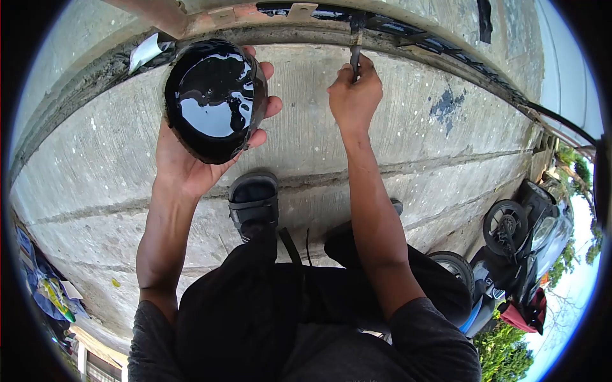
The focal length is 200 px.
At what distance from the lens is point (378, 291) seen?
26.7 cm

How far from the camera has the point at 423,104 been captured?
1.373 feet

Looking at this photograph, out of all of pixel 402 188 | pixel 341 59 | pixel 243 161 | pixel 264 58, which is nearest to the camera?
pixel 264 58

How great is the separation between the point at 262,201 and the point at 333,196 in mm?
198

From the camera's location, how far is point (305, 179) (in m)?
0.474

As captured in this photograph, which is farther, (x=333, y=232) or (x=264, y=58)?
(x=333, y=232)

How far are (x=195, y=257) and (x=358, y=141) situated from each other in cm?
60.0

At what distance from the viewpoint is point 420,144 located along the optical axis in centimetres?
49.9

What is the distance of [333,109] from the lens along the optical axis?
255 millimetres

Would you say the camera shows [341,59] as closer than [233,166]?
Yes

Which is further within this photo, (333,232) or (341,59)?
(333,232)

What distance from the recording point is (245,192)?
1.311 ft

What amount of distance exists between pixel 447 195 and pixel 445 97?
479 millimetres

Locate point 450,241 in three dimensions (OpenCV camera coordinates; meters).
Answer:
(0.978, 0.399, 1.055)

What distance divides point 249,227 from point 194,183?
0.241 meters

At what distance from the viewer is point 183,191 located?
16.4 centimetres

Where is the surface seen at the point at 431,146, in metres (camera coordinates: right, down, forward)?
(0.379, -0.119, 0.516)

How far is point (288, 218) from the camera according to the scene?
528 mm

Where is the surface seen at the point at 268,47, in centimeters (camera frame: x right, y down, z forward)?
(-7.1, -23.8, 27.5)

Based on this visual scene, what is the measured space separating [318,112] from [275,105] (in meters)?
0.253

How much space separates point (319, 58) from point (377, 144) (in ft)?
0.825

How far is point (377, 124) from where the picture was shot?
1.397ft

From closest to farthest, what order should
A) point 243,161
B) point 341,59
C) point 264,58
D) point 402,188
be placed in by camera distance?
point 264,58
point 341,59
point 243,161
point 402,188
